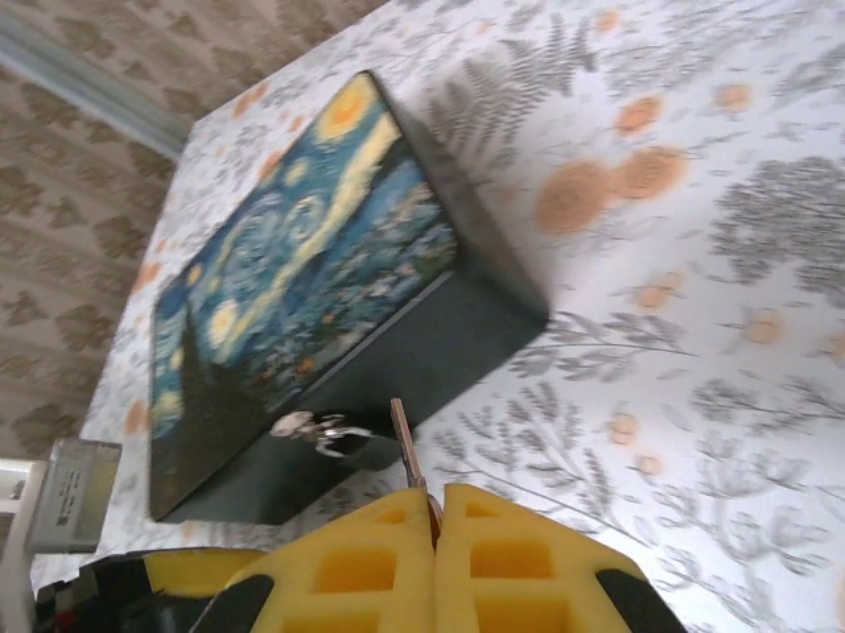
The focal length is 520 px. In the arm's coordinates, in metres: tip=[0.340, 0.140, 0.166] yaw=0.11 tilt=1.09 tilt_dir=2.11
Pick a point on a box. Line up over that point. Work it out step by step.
Box: at (304, 277)
Going straight down, the gripper lands at: (676, 550)
Offset right in the picture ~ -0.130 m
Offset up in the picture ~ 0.134 m
Picture right, in the arm's axes = (cos(yaw), sin(yaw)) = (cos(0.11), sin(0.11)) = (0.994, 0.110)
Picture up, in the arm's axes = (-sin(yaw), cos(yaw)) = (-0.110, 0.994)
Move = offset right * picture right + offset up * picture up = -0.130 * (0.994, 0.110) + 0.134 * (-0.110, 0.994) = (-0.144, 0.119) m
Target = tip + move = (0.340, 0.140) + (-0.144, 0.119) = (0.196, 0.259) m
Distance to move = sqrt((-0.144)**2 + 0.119**2) = 0.187 m
Lined up already (within 0.02 m)? 0.187 >= 0.02, so no
